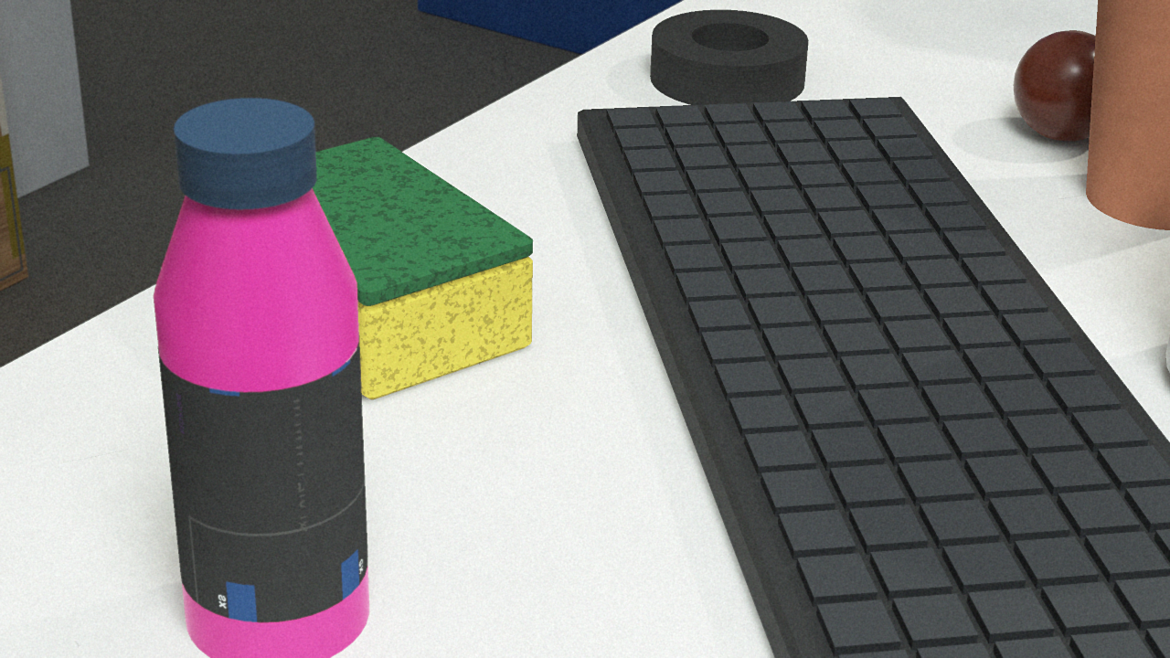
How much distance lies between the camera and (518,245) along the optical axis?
572 millimetres

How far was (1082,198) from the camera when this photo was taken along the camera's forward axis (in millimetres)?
699

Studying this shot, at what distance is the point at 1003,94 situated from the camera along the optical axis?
0.784 metres

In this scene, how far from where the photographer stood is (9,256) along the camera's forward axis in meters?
2.270

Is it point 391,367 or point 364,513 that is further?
point 391,367

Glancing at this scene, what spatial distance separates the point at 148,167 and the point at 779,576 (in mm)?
2235

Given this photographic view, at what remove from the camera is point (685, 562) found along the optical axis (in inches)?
19.65

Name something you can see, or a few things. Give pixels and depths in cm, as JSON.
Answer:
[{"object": "keyboard", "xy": [885, 388], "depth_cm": 54.5}, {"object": "ball", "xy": [1057, 85], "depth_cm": 71.8}]

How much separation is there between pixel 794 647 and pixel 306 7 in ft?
9.231

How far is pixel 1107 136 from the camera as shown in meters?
0.674

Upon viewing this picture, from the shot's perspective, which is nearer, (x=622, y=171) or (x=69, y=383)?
(x=69, y=383)

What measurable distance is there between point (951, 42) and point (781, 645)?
44.4 cm

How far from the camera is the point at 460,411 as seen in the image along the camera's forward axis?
1.840ft

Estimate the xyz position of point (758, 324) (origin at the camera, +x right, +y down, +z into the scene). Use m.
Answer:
(0.053, -0.001, 0.580)

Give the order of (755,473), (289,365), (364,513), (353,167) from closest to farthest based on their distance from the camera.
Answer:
(289,365)
(364,513)
(755,473)
(353,167)

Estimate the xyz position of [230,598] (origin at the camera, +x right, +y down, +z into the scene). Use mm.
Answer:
(-83, 63, 447)

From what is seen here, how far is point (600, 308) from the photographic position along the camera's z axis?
618mm

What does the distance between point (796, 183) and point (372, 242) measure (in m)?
0.173
